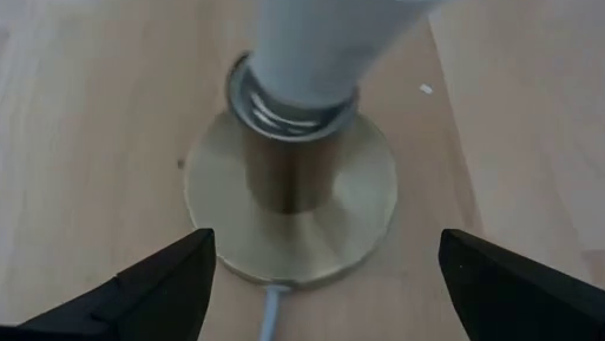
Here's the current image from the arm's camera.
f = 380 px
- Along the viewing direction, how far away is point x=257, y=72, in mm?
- ~110 mm
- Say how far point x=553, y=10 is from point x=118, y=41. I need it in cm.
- ~27.7 cm
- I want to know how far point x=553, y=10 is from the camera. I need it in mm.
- ~252 mm
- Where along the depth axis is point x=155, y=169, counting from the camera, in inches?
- ~7.6 in
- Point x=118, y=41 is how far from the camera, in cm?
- ~23.1 cm
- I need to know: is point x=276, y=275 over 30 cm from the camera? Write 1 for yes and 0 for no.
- 0
